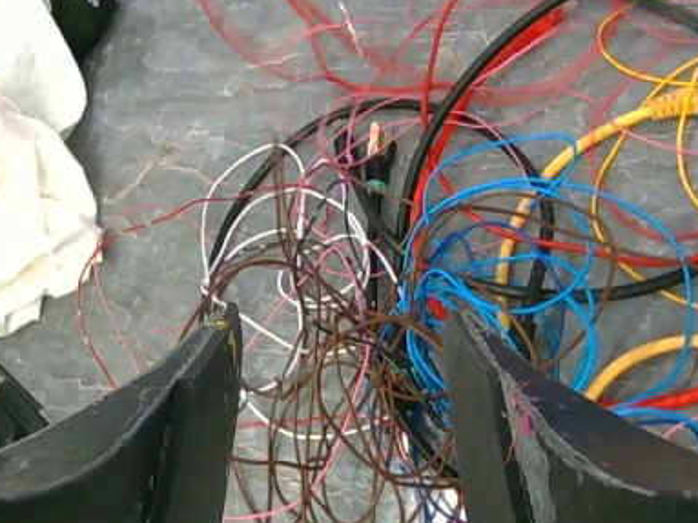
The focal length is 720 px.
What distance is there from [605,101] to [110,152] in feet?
1.162

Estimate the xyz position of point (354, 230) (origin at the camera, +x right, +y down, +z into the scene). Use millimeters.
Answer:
(3, -17, 389)

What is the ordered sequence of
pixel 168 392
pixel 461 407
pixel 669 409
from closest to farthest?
pixel 168 392
pixel 461 407
pixel 669 409

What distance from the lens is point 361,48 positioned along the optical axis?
1.503 feet

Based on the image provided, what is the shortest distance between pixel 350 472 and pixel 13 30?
17.49 inches

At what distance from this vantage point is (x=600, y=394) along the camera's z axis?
1.003ft

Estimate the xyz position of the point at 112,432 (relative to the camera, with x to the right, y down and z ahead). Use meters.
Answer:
(-0.028, 0.021, 0.086)

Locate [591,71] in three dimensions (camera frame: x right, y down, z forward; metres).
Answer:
(0.129, -0.101, 0.374)

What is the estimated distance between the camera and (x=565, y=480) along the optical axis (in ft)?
0.228

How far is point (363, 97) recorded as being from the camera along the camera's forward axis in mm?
439

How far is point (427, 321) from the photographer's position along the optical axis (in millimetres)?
338

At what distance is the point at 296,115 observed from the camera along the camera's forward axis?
0.460m

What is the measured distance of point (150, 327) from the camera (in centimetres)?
44.5

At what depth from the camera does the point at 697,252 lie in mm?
315

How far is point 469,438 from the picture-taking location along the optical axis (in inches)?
4.71

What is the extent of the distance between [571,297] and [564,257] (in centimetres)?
2.6

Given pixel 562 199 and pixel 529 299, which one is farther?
pixel 562 199

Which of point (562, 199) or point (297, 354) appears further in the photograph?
point (297, 354)

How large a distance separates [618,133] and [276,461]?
238 mm

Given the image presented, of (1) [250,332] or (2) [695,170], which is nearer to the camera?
(2) [695,170]

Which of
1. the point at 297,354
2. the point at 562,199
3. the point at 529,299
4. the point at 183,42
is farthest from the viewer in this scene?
the point at 183,42

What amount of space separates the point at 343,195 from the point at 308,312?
0.067 metres
